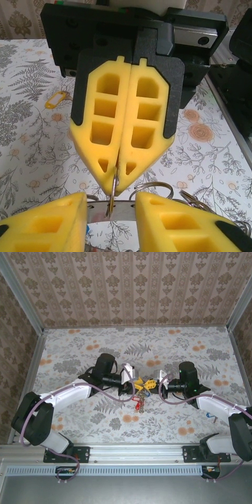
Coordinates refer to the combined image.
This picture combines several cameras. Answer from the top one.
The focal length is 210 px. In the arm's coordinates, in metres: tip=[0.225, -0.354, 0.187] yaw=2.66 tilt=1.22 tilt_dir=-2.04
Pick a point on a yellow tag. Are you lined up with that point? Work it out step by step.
Yellow tag: pixel (57, 99)
Spot straight below the gripper: (111, 201)
Error right in the picture ≈ -0.107 m
Error up in the picture ≈ 0.274 m
Picture right, in the arm's axes = (cos(yaw), sin(yaw)) = (cos(2.66), sin(2.66)) = (-0.886, 0.463)
Picture up, in the arm's axes = (-sin(yaw), cos(yaw)) = (-0.463, -0.886)
Move = error right * picture right + error up * picture up = -0.107 * (-0.886, 0.463) + 0.274 * (-0.463, -0.886) = (-0.032, -0.292) m
Goal = tip + move = (0.225, -0.354) + (-0.032, -0.292) = (0.193, -0.646) m
Length of the move = sqrt((-0.032)^2 + (-0.292)^2) = 0.294 m
Lined up (within 0.02 m)? 0.294 >= 0.02, so no
